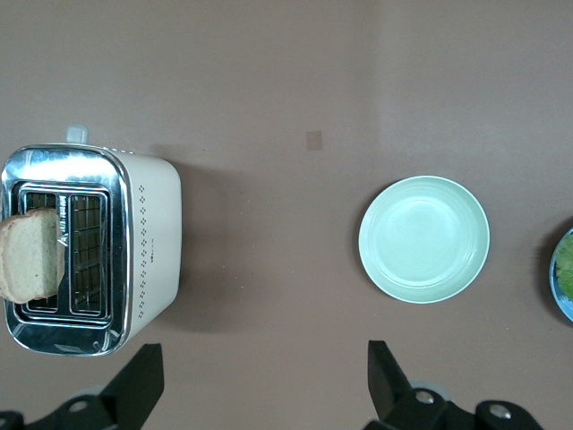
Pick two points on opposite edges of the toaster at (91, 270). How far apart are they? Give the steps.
True size ≈ 24.0 cm
Edges: (91, 146), (91, 355)
Apparent size = 355 − 146 = 209 px
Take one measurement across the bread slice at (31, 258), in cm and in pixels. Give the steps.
True size ≈ 10.0 cm
Edges: (31, 210), (31, 299)
Apparent size = 299 − 210 = 89 px
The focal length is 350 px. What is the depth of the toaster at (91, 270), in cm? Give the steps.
Depth = focal length × true size / apparent size = 350 × 24.0 / 209 = 40.2 cm
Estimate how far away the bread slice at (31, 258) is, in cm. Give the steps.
Depth = focal length × true size / apparent size = 350 × 10.0 / 89 = 39.3 cm
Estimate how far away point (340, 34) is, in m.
0.53
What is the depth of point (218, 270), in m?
0.57
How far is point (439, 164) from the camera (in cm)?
54.0
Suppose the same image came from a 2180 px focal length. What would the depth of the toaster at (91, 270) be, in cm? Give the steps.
Depth = focal length × true size / apparent size = 2180 × 24.0 / 209 = 250.3 cm
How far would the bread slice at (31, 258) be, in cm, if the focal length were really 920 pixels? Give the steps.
Depth = focal length × true size / apparent size = 920 × 10.0 / 89 = 103.4 cm
